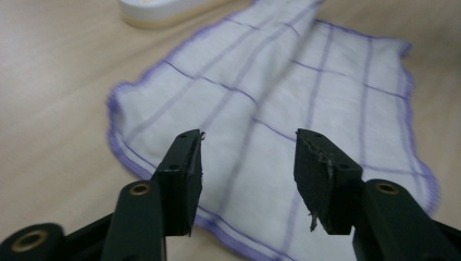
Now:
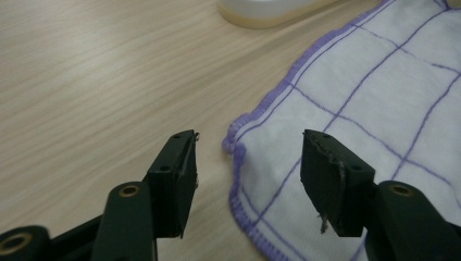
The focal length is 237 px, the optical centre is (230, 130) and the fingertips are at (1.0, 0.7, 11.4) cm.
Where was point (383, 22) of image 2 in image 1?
[248, 14]
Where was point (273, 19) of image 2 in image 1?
[164, 20]
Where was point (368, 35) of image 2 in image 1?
[233, 24]
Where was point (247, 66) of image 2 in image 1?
[141, 57]
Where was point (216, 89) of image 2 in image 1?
[114, 75]
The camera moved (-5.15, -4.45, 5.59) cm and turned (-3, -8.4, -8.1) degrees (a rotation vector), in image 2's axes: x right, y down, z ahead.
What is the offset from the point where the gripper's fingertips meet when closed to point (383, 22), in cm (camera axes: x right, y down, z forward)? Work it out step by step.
In image 1: (248, 14)
Lens distortion: small
Corrected for the turn = (248, 14) rotated by (3, 8.4, 8.1) degrees = (303, 1)
Disparity in x = 303 - 383 = -80 px
Pixels from centre = 303 - 230 = 73 px
Depth = (focal length · move right - pixels from centre · move ahead) / disparity = (237 · (-5.15) - 73 · 5.59) / (-80) = (-1220.55 - 408.07) / (-80) = -1628.62 / (-80) = 20.4 cm
Right of the camera ≈ 13.3 cm
Down from the camera ≈ -9.5 cm
From the fingertips = (right, down, depth) - fingertips = (13.3, -9.5, 20.4) - (1.0, 0.7, 11.4) = (12.3, -10.2, 9.0) cm
Would the fingertips close on that exact spot? no
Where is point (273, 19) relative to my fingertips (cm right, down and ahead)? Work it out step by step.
In image 1: (164, 20)
Lens distortion: small
Corrected for the turn = (164, 20) rotated by (3, 8.4, 8.1) degrees = (216, 2)
Disparity in x = 216 - 273 = -57 px
Pixels from centre = 216 - 230 = -14 px
Depth = (focal length · move right - pixels from centre · move ahead) / disparity = (237 · (-5.15) - (-14) · 5.59) / (-57) = (-1220.55 - (-78.26)) / (-57) = -1142.29 / (-57) = 20.0 cm
Right of the camera ≈ 3.7 cm
Down from the camera ≈ -9.5 cm
From the fingertips = (right, down, depth) - fingertips = (3.7, -9.5, 20.0) - (1.0, 0.7, 11.4) = (2.7, -10.2, 8.6) cm
Would the fingertips close on that exact spot? no
